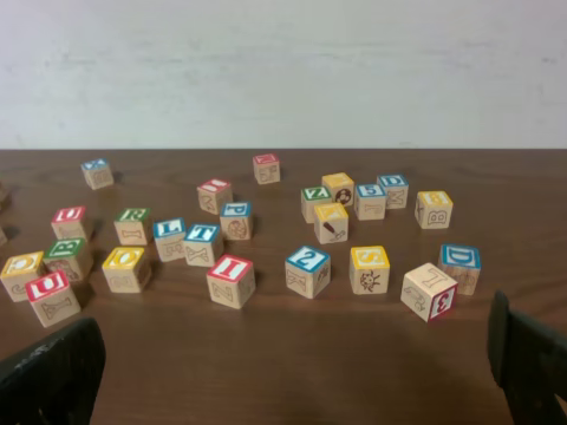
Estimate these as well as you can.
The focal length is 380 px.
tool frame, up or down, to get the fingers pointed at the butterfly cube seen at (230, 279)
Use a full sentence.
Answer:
To aim directly at the butterfly cube seen at (230, 279), the end effector must shift, in its own frame, down.
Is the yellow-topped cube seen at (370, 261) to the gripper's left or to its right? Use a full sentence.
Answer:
Aligning the TCP with the yellow-topped cube seen at (370, 261) requires a shift to the right.
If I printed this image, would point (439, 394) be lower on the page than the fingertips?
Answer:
Yes.
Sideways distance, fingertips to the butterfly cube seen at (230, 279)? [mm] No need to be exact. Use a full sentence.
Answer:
The horizontal offset in the image from the tool tip to the butterfly cube seen at (230, 279) is 51 millimeters left.
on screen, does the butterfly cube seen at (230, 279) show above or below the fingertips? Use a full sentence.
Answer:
The butterfly cube seen at (230, 279) appears above the fingertips in the camera image.
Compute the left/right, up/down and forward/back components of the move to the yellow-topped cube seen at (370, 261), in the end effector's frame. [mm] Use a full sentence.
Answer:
In gripper coordinates, the offset from the fingertips to the yellow-topped cube seen at (370, 261) is 66 millimeters right, 104 millimeters down and 208 millimeters forward.
